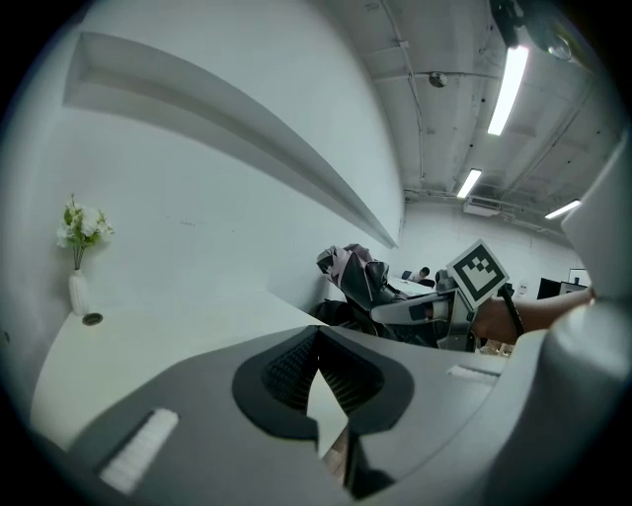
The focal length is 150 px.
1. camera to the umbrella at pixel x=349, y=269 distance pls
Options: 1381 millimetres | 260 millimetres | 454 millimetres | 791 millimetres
260 millimetres
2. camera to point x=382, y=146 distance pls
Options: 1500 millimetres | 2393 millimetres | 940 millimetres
1500 millimetres
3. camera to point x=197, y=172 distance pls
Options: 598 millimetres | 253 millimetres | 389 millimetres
389 millimetres
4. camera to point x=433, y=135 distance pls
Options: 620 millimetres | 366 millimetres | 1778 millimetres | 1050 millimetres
1778 millimetres
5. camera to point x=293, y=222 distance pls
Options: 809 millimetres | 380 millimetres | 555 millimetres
809 millimetres
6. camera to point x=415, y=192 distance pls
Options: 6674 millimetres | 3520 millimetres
3520 millimetres
